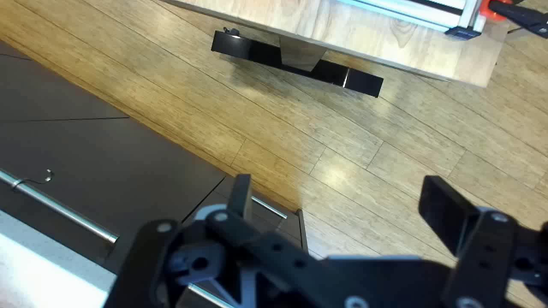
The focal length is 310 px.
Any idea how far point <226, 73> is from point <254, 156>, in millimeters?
332 mm

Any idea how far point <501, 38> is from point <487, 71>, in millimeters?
50 mm

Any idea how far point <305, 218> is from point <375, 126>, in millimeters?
451 mm

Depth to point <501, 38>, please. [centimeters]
47.5 cm

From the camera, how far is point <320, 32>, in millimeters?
481 mm

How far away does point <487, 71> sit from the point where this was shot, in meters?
0.485 m

